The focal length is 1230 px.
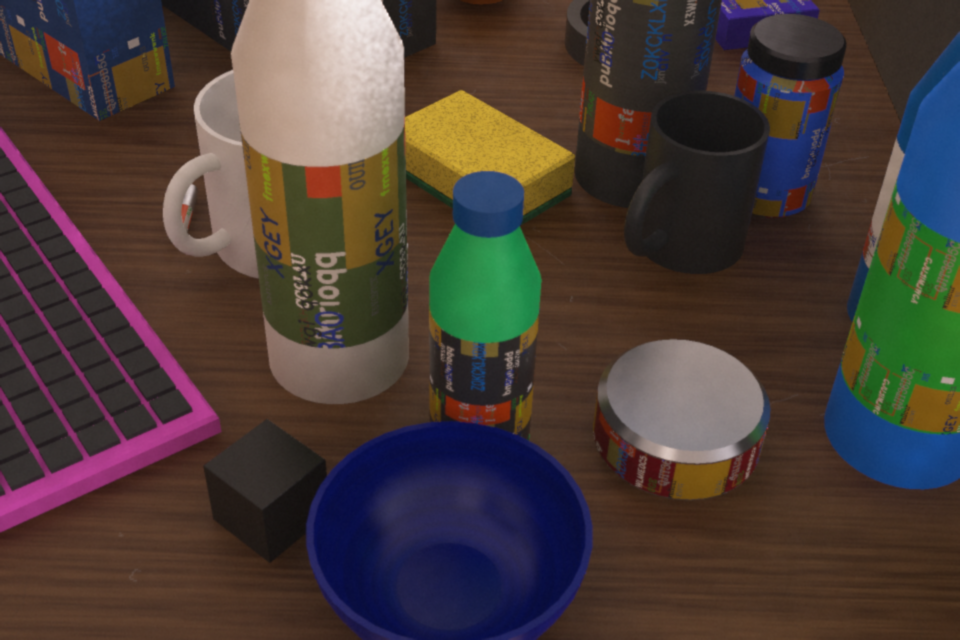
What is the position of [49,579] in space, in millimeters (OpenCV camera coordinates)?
(-195, 117, 555)

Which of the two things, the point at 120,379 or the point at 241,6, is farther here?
the point at 241,6

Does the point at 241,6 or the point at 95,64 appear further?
the point at 241,6

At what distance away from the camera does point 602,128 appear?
74.7 centimetres

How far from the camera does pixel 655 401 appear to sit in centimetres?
59.9

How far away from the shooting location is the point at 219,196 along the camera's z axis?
68.8cm

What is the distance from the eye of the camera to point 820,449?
0.63m

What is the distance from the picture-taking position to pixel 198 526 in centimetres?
57.9

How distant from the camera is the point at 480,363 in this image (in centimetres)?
54.9

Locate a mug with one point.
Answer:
(698, 182)

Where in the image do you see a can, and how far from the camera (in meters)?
(680, 419), 0.590 meters

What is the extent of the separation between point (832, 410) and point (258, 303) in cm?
31.9

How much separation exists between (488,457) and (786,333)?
21.3 cm

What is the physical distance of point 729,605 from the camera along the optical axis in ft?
1.82

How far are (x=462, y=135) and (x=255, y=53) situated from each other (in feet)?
0.88

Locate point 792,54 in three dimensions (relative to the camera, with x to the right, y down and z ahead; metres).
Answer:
(0.177, -0.150, 0.695)

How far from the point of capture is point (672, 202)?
0.70 meters

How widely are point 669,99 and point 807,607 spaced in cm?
30.5

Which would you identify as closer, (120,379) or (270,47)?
(270,47)
